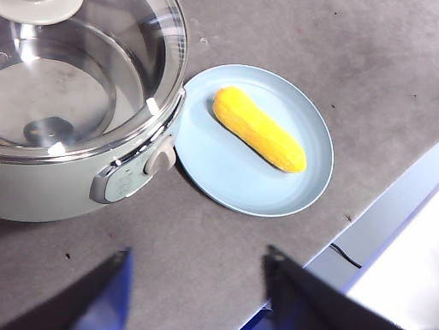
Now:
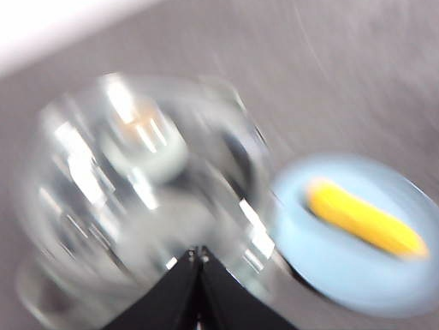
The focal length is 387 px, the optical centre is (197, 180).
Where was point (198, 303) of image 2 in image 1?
on the gripper
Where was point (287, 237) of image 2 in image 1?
[183, 133]
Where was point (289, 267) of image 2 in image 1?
[181, 167]
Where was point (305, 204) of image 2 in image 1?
[210, 106]
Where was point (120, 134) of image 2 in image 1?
out of view
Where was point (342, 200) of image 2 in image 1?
[248, 109]
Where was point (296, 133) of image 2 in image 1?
[217, 28]
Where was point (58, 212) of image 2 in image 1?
out of view
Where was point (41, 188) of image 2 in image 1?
out of view
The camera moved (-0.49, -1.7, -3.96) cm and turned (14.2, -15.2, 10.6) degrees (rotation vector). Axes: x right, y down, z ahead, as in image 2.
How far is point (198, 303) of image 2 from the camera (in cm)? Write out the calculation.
Match in image 1: it moves with the camera, so can't triangulate
Estimated depth ≈ 11.3 cm
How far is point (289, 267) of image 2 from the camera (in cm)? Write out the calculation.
Match in image 1: (181, 167)
Lens distortion: small
With the camera's turn undone = (181, 167) rotated by (-14.2, 15.2, -10.6) degrees = (293, 259)
Disparity in y = 259 − 267 = -8 px, too small to triangulate
Estimated depth ≈ 45.3 cm
